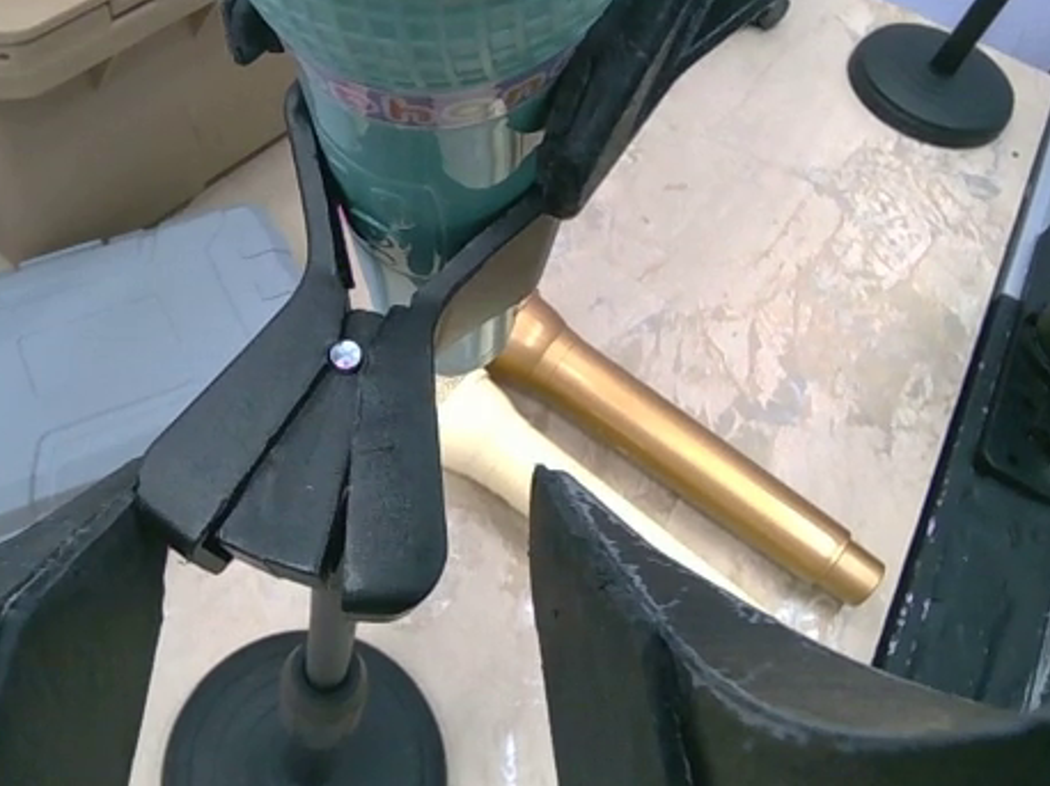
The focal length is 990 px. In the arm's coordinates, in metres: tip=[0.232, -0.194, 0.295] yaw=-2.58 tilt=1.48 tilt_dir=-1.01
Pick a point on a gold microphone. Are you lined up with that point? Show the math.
Gold microphone: pixel (549, 363)
Spot straight below the gripper: (351, 488)
Error right in the picture ≈ 0.096 m
Error up in the picture ≈ 0.196 m
Picture right, in the arm's axes = (cos(yaw), sin(yaw)) = (cos(-2.58), sin(-2.58)) = (-0.846, -0.533)
Picture up, in the arm's axes = (-sin(yaw), cos(yaw)) = (0.533, -0.846)
Move = error right * picture right + error up * picture up = 0.096 * (-0.846, -0.533) + 0.196 * (0.533, -0.846) = (0.023, -0.217) m
New position = tip + move = (0.232, -0.194) + (0.023, -0.217) = (0.255, -0.411) m
Length of the move = sqrt(0.023^2 + (-0.217)^2) = 0.218 m
Lined up (within 0.02 m)? 0.218 >= 0.02, so no
